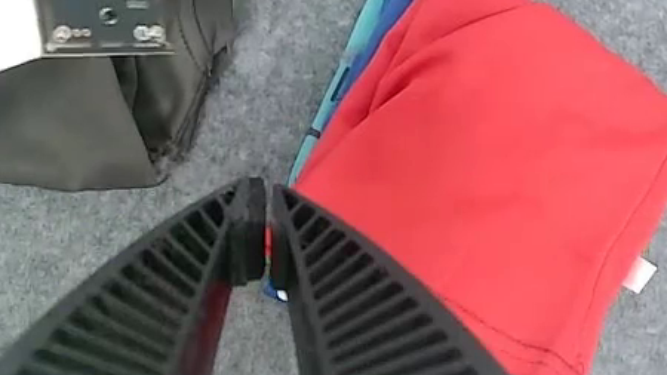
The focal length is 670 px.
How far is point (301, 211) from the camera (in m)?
0.123
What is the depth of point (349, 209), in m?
0.277
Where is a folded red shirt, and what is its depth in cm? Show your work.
Position in the image: (506, 165)
Opposite edges: (332, 84), (637, 258)
Size in pixels = √((637 - 332)² + (258 - 84)²) = 351 px
True size ≈ 15.5 cm
Depth = focal length × true size / size in pixels = 670 × 15.5 / 351 = 29.6 cm
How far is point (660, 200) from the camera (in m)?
0.296
